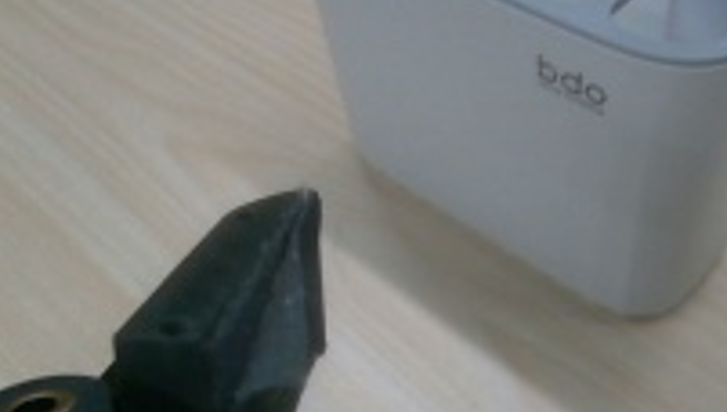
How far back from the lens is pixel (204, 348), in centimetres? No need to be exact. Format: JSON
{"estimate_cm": 7}
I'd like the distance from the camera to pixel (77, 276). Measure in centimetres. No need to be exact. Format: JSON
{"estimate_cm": 30}
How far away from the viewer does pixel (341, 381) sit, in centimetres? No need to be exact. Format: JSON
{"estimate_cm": 25}
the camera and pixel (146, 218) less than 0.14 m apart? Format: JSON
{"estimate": false}
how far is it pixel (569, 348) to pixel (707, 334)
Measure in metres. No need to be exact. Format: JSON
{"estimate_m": 0.04}
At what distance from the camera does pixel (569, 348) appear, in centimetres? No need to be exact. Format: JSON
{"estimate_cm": 24}
